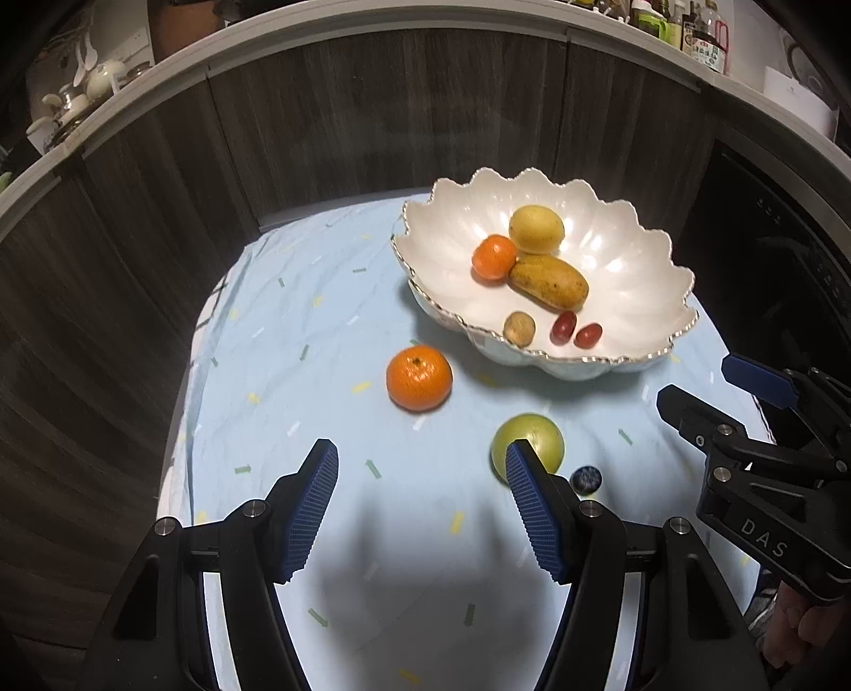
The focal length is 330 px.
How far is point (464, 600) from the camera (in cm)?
16.1
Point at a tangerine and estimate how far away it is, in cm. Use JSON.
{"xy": [418, 372], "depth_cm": 22.3}
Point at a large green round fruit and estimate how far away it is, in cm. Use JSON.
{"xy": [542, 432], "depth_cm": 18.5}
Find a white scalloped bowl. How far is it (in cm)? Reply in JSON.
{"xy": [639, 293], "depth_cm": 28.0}
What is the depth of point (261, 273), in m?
0.346
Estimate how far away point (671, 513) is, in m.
0.172
